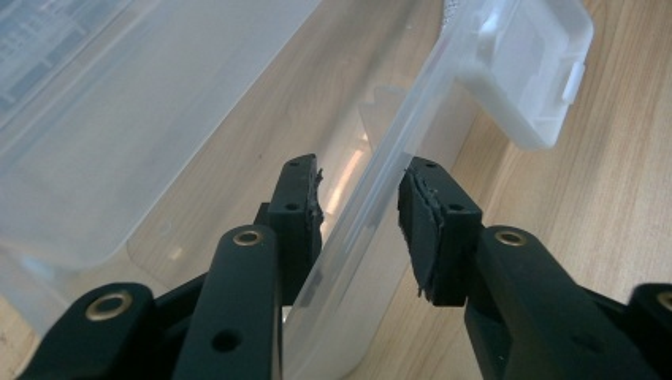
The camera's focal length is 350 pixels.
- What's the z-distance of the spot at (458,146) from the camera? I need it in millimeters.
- It's 196 millimeters away.
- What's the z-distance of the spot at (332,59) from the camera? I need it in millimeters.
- It's 256 millimeters away.
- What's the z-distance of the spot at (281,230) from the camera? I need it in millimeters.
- It's 79 millimeters away.
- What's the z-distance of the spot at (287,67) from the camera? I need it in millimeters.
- It's 265 millimeters away.
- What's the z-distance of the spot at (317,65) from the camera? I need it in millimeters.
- It's 257 millimeters away.
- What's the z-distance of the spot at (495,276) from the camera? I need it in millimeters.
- It's 64 millimeters away.
